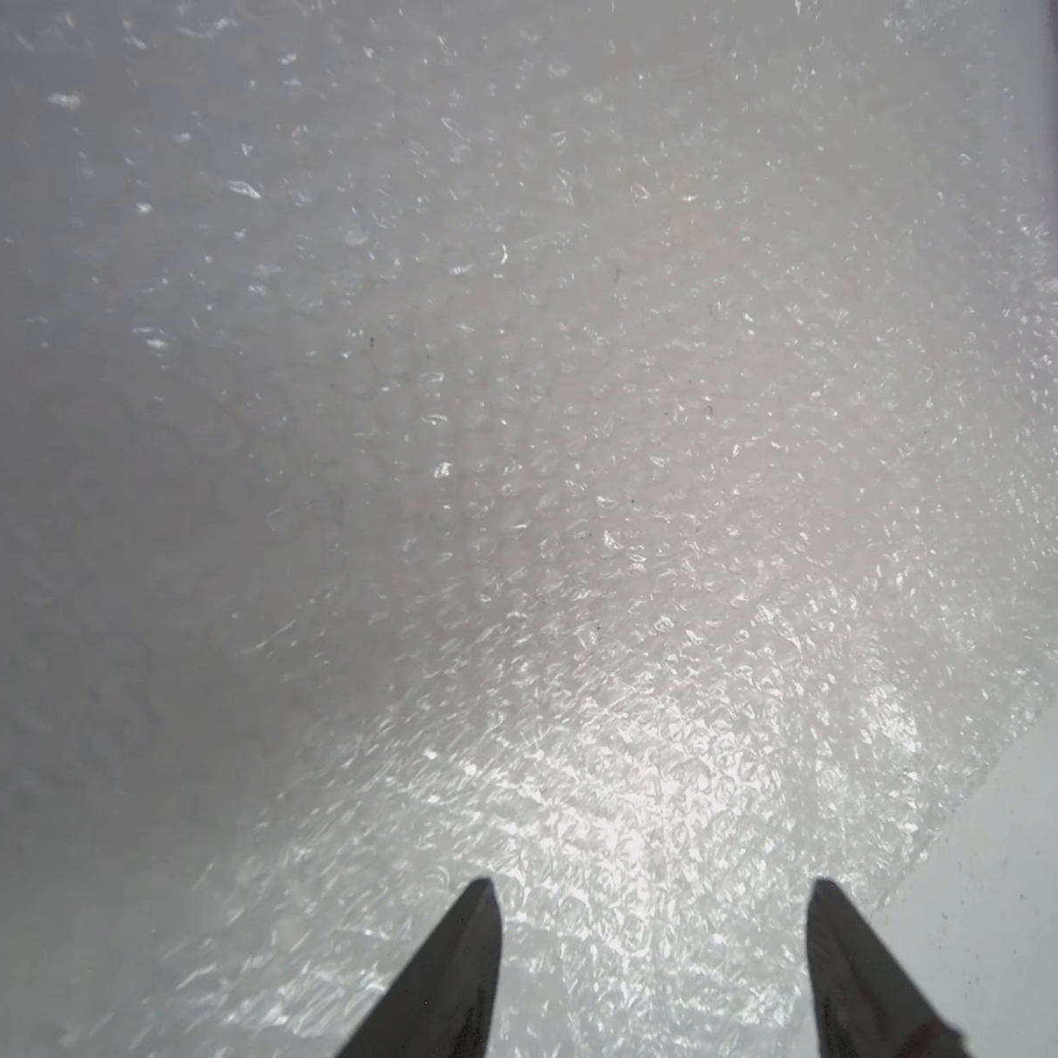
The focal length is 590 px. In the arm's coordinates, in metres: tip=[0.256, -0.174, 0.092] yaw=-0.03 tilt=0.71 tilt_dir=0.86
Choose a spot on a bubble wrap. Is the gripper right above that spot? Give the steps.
Bubble wrap: pixel (425, 453)
Spot straight below the gripper: (469, 759)
Offset right in the picture ≈ -0.014 m
Offset up in the picture ≈ 0.076 m
Picture right, in the arm's axes = (cos(yaw), sin(yaw)) = (cos(-0.03), sin(-0.03)) = (1.000, -0.030)
Picture up, in the arm's axes = (-sin(yaw), cos(yaw)) = (0.030, 1.000)
Move = offset right × picture right + offset up × picture up = -0.014 × (1.000, -0.030) + 0.076 × (0.030, 1.000) = (-0.012, 0.076) m
Goal = tip + move = (0.256, -0.174) + (-0.012, 0.076) = (0.244, -0.098) m
Distance to move = √((-0.012)² + 0.076²) = 0.077 m
Lined up (within 0.02 m)? 0.077 ≥ 0.02, so no
